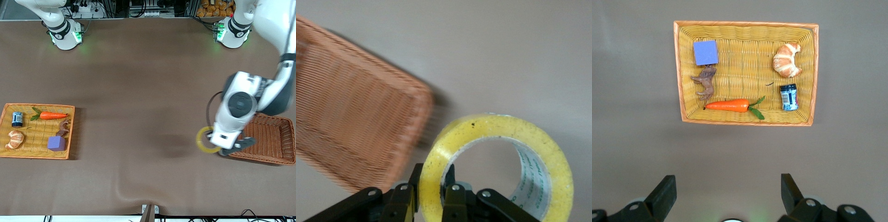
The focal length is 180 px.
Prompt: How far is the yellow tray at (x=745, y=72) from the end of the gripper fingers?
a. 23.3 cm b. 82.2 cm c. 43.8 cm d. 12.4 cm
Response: c

